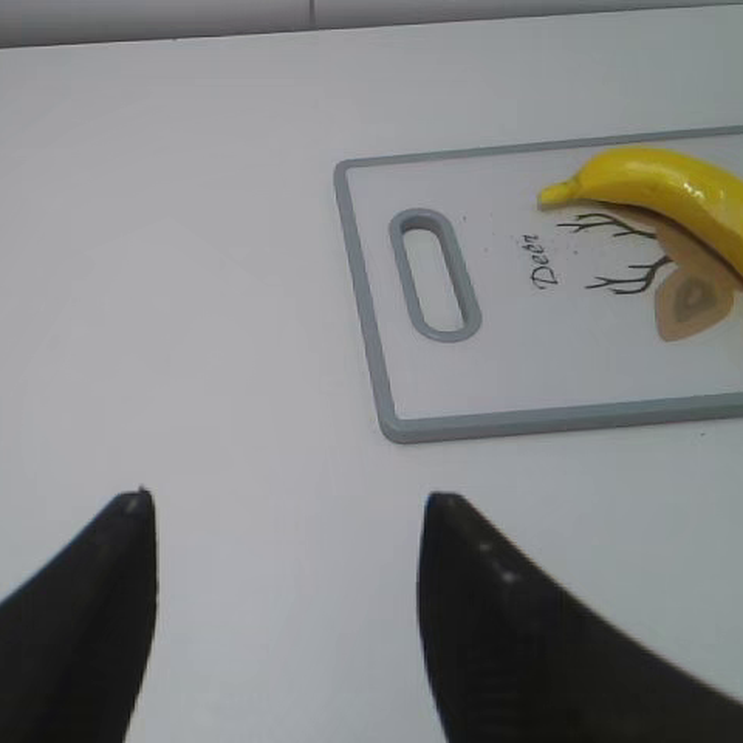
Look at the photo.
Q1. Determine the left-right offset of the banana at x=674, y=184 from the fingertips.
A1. right 235 mm

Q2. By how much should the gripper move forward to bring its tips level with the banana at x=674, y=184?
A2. ~363 mm

